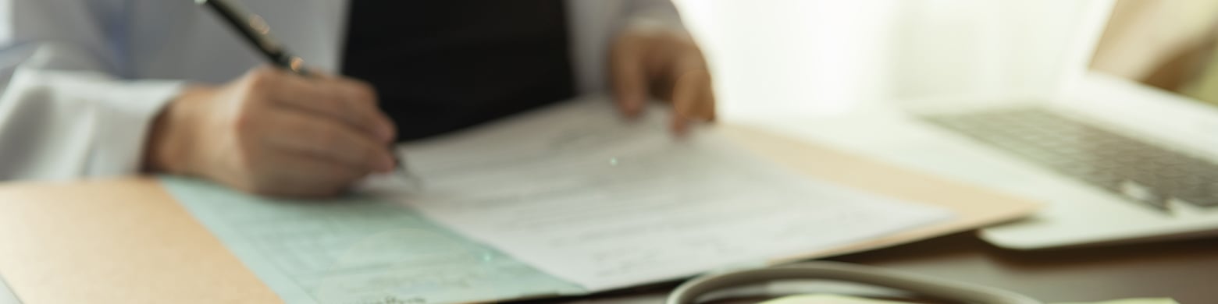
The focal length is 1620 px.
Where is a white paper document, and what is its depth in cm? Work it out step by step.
Position in the image: (633, 196)
Edges: (385, 191), (950, 215)
Apparent size = sqrt((950 - 385)^2 + (215 - 191)^2) = 566 px
Physical size: about 27.0 cm
Distance from the camera = focal length * physical size / apparent size = 1620 * 27.0 / 566 = 77.3 cm
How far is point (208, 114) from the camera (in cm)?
79.7
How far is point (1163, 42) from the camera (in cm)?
82.2
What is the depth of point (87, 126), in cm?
79.3
